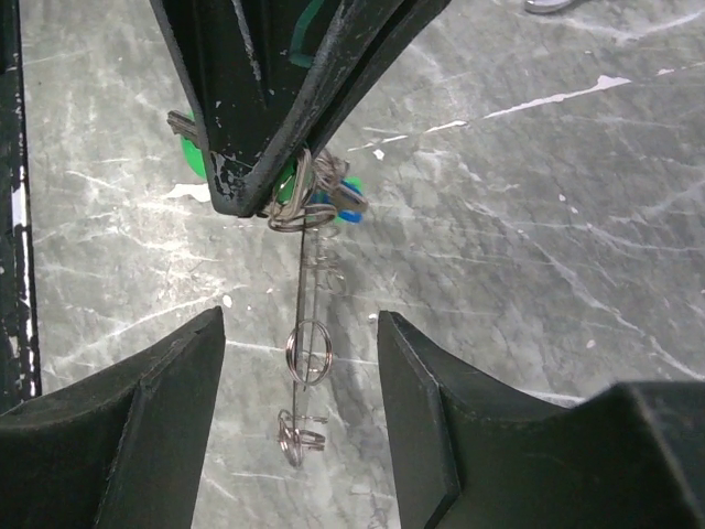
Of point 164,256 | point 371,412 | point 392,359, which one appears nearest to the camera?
point 392,359

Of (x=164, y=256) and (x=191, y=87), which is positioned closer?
(x=191, y=87)

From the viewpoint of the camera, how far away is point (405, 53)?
13.68 inches

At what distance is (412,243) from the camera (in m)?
0.314

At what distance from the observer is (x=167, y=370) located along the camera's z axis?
0.093 metres

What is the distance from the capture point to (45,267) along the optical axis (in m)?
0.321

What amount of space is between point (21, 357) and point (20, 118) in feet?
0.605

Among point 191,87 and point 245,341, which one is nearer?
point 191,87

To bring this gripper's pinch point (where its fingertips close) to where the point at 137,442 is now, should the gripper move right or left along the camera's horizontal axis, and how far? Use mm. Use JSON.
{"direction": "left", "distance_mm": 19}

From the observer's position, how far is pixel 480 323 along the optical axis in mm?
301

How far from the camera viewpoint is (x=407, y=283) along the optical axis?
0.308m

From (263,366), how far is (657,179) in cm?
27.8

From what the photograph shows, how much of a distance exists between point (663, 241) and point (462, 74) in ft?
0.558

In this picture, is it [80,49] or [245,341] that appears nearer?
[245,341]

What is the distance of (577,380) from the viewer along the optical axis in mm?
291

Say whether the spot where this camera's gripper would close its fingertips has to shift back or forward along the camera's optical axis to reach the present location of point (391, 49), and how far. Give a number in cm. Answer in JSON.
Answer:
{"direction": "back", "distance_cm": 3.5}

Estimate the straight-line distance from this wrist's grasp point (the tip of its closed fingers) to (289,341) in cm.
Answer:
15.8

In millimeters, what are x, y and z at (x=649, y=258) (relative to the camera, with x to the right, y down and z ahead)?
(183, -4, 306)

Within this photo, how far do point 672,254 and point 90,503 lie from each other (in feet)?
1.114

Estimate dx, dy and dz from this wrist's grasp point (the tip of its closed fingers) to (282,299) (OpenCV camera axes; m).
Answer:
(-0.030, 0.005, 0.161)

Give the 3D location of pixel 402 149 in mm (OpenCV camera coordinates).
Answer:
(34, -79, 330)

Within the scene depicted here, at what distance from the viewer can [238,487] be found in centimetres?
28.3

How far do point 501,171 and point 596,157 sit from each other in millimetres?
62

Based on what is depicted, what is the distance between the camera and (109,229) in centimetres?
32.5

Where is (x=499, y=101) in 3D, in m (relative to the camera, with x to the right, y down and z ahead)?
(0.101, -0.112, 0.335)

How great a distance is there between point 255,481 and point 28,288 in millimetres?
206

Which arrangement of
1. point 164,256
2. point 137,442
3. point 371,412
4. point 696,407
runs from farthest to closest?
point 164,256
point 371,412
point 137,442
point 696,407
